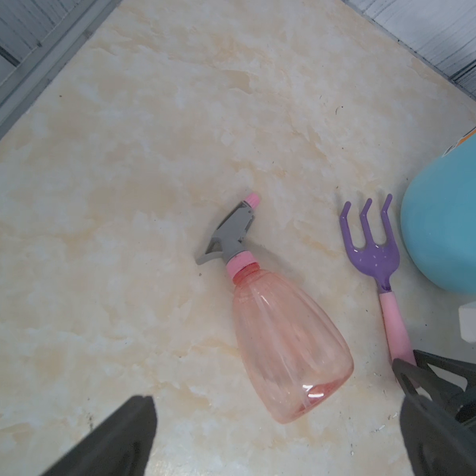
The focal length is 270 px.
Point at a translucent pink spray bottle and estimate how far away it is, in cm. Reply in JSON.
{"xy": [294, 348], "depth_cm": 20.4}
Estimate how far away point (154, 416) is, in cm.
9.4
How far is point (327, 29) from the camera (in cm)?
38.6
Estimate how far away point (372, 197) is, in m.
0.35
